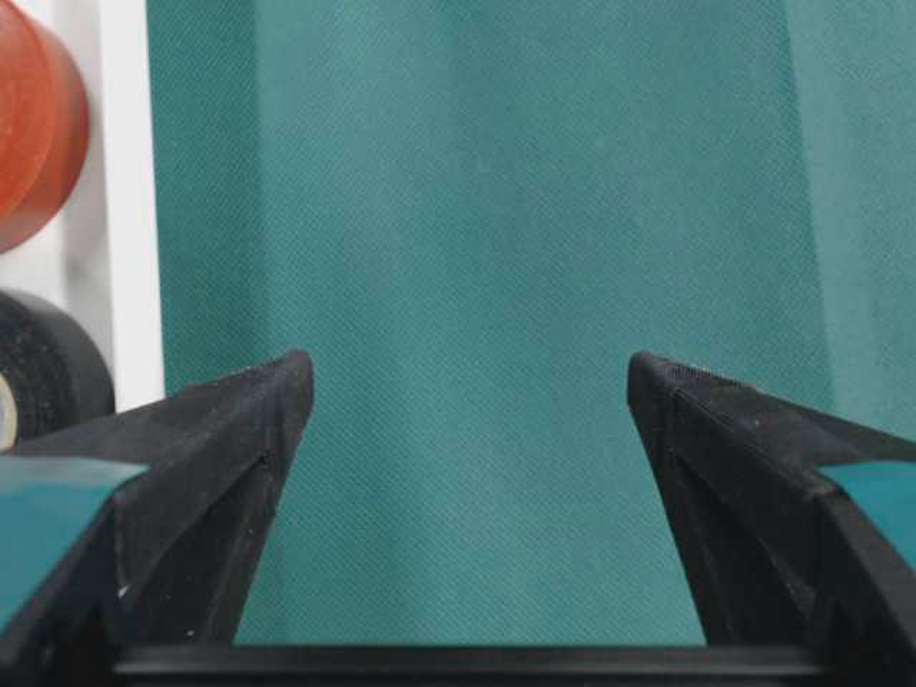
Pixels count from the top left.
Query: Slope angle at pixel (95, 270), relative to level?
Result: 1 deg
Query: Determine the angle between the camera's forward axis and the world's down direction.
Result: 5 deg
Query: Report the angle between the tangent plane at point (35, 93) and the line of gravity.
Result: 80 deg
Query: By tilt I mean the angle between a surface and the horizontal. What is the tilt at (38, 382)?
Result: 1 deg
